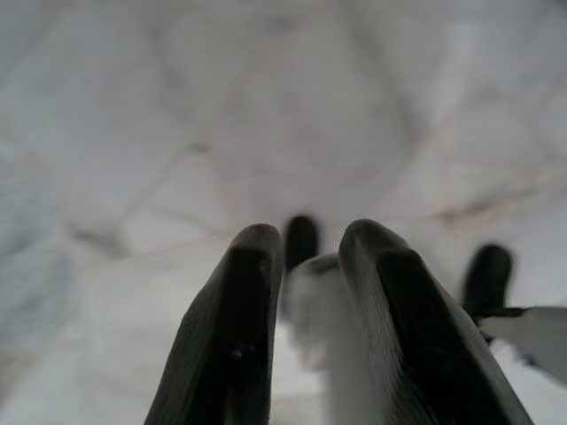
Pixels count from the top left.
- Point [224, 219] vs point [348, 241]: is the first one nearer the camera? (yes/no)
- No
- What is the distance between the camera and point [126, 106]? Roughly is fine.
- Maybe 0.75 m.
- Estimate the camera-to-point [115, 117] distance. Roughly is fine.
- 0.75 m or so.
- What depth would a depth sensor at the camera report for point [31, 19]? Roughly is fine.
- The camera is 0.76 m from point [31, 19].
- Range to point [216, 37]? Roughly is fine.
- Point [216, 37] sits about 0.75 m away.
